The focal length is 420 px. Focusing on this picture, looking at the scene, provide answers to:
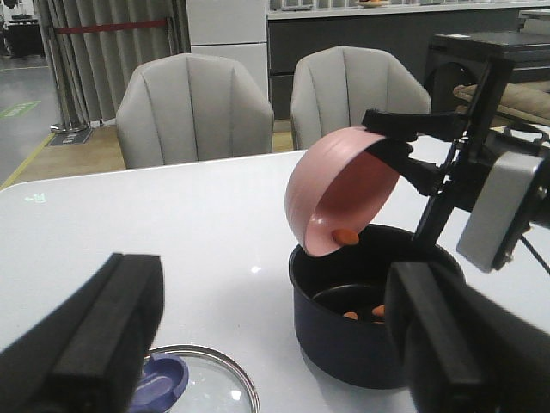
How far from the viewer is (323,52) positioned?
4.774 feet

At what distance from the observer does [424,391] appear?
0.276 ft

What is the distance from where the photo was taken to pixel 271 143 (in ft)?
4.515

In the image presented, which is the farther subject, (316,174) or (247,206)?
(247,206)

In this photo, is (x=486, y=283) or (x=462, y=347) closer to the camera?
(x=462, y=347)

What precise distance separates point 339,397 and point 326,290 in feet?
0.469

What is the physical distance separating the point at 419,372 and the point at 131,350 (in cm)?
5.8

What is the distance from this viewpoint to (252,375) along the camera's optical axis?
418 mm

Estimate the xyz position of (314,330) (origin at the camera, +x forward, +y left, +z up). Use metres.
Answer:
(0.401, -0.036, -0.136)

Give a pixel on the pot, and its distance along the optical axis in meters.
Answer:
[344,353], 0.384 meters

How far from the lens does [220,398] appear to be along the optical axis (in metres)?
0.395

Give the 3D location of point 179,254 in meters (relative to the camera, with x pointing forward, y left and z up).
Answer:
(0.615, 0.141, -0.097)

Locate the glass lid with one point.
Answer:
(210, 388)

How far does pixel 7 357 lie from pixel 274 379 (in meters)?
0.383

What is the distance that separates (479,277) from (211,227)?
0.392m

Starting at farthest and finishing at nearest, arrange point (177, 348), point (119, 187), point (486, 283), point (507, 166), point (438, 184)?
point (119, 187) > point (486, 283) > point (177, 348) > point (438, 184) > point (507, 166)

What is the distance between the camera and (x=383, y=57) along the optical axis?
146.1cm

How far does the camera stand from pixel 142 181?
0.858 meters

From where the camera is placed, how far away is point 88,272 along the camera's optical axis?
58.3cm
